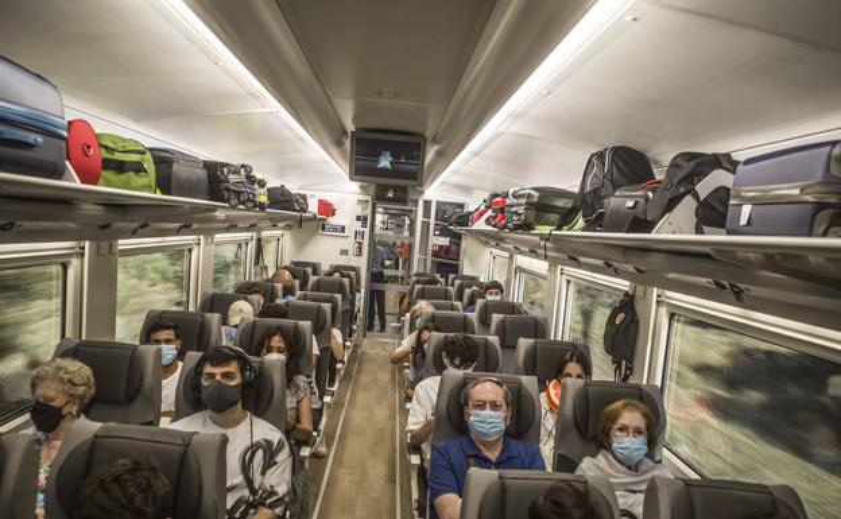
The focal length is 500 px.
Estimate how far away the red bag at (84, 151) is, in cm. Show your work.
Edge pixels: (83, 119), (83, 183)
Actual size ~ 29.8 cm
Size in the image = 183 - 119 = 64 px
Distance = focal length * actual size / size in the image = 500 * 29.8 / 64 = 232.8 cm
